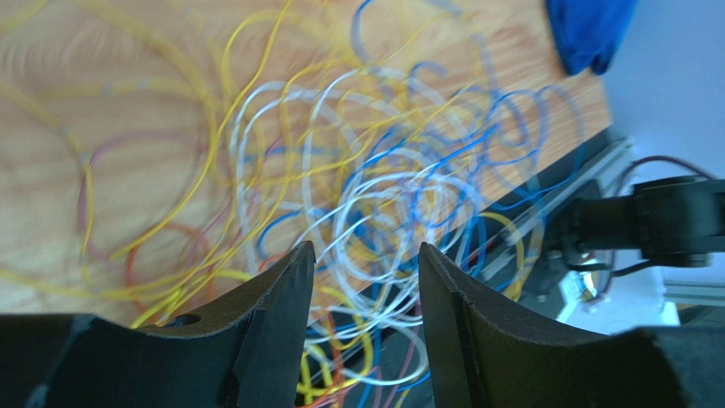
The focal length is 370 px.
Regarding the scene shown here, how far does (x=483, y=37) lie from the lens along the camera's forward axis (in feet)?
1.259

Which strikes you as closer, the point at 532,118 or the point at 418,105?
the point at 418,105

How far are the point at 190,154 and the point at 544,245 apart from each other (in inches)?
14.41

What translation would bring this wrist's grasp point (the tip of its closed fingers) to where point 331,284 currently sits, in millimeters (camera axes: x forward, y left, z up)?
(83, 22, -30)

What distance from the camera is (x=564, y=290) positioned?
42.5 centimetres

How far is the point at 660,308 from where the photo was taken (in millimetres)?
645

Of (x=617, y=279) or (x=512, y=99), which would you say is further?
(x=617, y=279)

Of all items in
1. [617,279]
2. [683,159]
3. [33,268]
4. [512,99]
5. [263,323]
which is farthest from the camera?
[683,159]

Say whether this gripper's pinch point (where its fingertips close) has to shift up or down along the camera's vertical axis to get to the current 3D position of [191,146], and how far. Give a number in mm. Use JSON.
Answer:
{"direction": "up", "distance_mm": 51}

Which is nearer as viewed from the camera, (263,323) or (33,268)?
(263,323)

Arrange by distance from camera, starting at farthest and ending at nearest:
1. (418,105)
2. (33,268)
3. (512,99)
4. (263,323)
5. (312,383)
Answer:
(512,99), (418,105), (312,383), (33,268), (263,323)

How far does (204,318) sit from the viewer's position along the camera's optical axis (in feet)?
0.239

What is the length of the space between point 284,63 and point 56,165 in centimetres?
13.3

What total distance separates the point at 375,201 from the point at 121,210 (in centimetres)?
14.8

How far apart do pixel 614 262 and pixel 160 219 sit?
56.0 centimetres

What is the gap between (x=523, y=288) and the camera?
1.217 feet

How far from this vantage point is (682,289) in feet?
2.163

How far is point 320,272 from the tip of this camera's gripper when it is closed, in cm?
8.6

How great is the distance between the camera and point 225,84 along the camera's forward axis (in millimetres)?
207

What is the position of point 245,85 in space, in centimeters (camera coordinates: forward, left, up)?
(21.4, 7.1, 7.1)

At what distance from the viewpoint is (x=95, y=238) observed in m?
0.163

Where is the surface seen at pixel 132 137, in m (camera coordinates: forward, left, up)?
(0.176, 0.113, 0.034)

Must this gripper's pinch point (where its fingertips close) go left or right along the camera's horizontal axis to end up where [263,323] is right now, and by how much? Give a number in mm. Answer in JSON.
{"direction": "left", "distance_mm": 20}

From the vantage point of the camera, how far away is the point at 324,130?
24.5 cm

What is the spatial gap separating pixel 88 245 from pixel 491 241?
1.014ft

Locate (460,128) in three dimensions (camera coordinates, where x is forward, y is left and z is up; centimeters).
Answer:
(33.9, -8.5, 7.3)

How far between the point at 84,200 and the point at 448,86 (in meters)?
0.287
